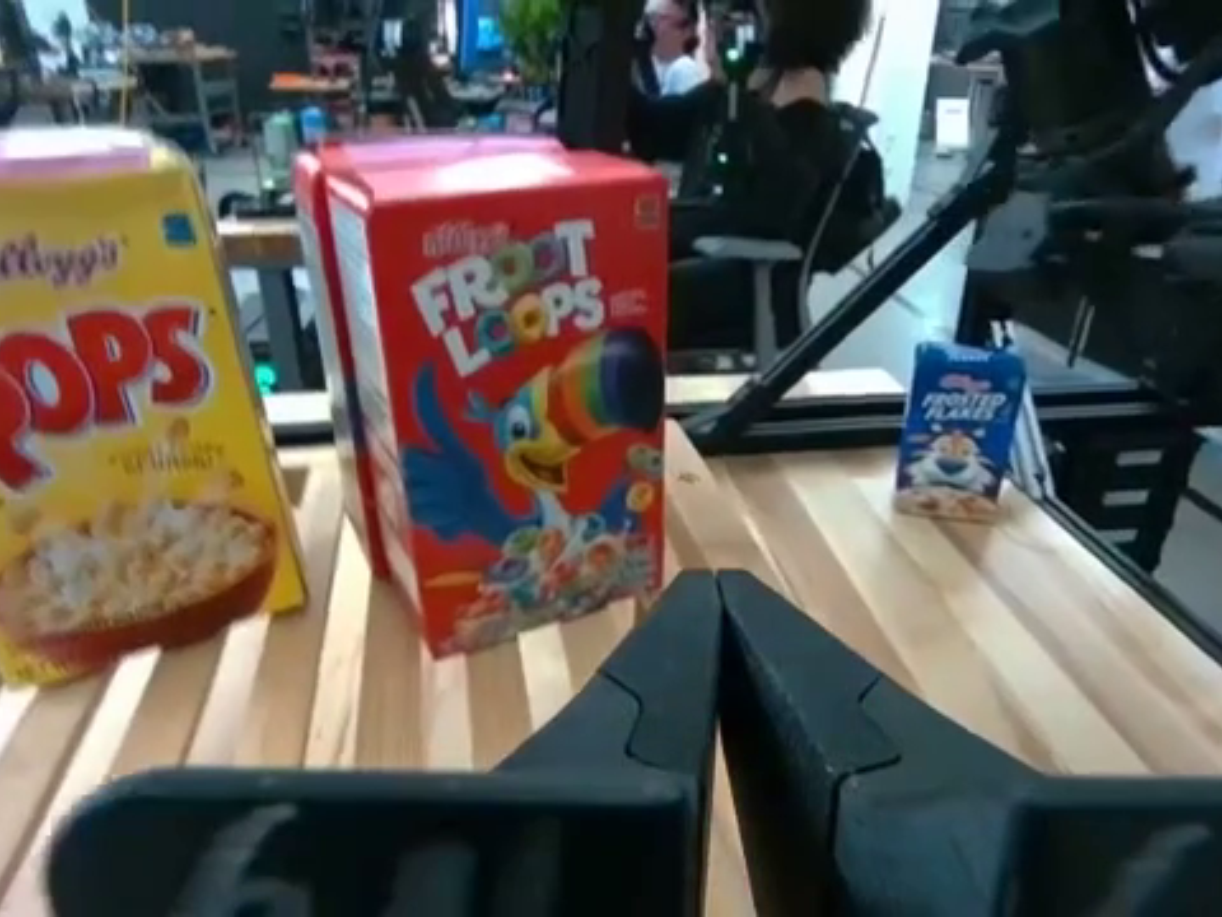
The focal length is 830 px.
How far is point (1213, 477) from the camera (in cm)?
267.8
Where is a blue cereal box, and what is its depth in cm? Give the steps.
Location: (966, 385)
Edge pixels: (904, 423), (1011, 441)
Size in pixels = √((1011 − 904)² + (441 − 423)²) = 109 px
Real size ≈ 7.7 cm
Depth = focal length × real size ÷ size in pixels = 830 × 7.7 ÷ 109 = 58.6 cm
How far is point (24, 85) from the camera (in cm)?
442.1
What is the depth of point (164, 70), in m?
4.522
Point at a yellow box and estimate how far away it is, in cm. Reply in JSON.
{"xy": [26, 281], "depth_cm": 18.0}
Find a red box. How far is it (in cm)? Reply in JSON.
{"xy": [502, 250], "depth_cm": 18.4}
